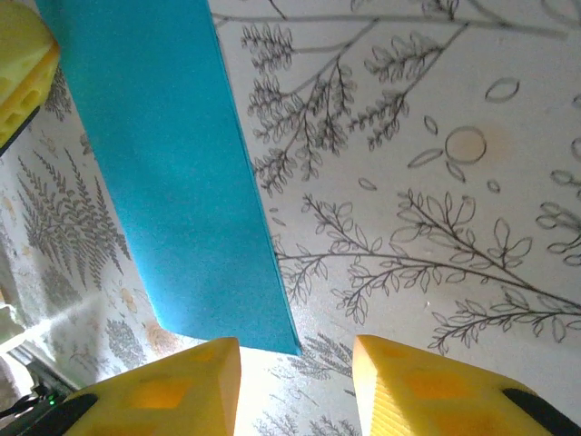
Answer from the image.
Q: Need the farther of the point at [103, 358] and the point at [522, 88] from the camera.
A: The point at [103, 358].
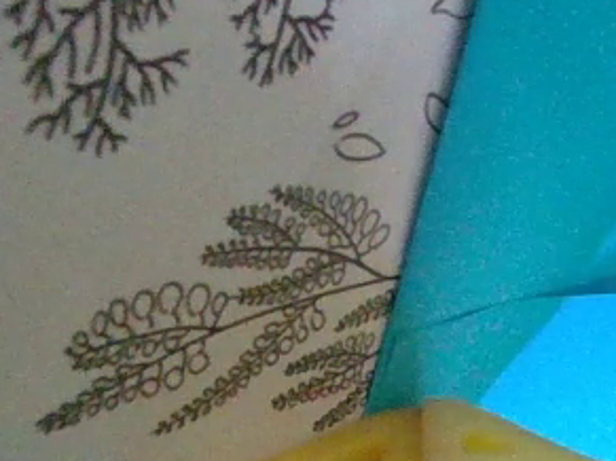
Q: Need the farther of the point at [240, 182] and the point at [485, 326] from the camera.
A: The point at [485, 326].
